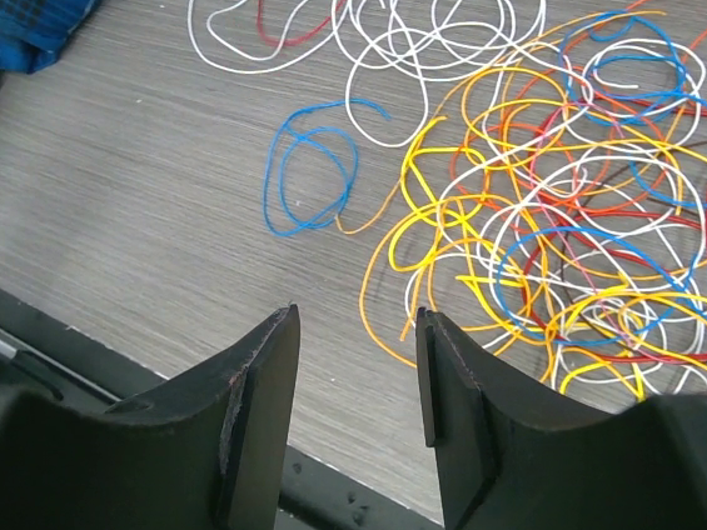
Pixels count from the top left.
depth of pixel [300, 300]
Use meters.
0.385
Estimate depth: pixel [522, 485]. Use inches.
2.3
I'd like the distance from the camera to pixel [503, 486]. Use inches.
2.5
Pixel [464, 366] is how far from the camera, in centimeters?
9.7
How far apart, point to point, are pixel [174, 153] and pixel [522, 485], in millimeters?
449
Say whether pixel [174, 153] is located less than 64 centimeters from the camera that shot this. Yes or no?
Yes.
